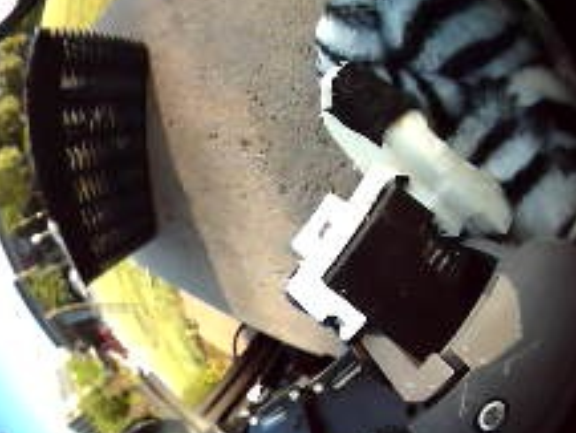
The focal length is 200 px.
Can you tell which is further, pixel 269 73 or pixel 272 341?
pixel 272 341

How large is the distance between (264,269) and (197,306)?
1645 millimetres

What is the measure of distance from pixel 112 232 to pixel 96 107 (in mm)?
166

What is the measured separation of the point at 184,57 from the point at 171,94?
4.5 cm

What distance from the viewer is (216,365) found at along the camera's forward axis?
5.636 feet

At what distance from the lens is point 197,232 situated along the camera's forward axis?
251mm

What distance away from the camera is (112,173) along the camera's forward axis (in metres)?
0.19

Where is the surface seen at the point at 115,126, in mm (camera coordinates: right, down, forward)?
(-195, -113, 170)

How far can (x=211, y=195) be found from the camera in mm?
214

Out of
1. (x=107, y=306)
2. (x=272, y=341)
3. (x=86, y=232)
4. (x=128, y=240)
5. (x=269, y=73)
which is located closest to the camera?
(x=269, y=73)

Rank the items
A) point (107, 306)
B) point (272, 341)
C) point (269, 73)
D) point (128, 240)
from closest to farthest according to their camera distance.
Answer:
point (269, 73) → point (128, 240) → point (272, 341) → point (107, 306)

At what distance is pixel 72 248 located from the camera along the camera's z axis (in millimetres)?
152

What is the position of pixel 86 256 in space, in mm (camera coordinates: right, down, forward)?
(-256, 49, 174)

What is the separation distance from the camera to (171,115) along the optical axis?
19.2cm

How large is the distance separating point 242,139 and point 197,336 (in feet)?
7.64

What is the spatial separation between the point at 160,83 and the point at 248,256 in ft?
0.76

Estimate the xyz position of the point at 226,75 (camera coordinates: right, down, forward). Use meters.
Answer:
(-0.048, -0.126, 0.151)

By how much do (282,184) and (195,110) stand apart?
4.70 inches

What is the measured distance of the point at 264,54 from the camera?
0.13 m

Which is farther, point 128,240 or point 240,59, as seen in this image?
point 128,240

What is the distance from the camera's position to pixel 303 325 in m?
0.24

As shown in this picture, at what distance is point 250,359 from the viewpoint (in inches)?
12.92

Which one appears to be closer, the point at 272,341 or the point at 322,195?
the point at 322,195
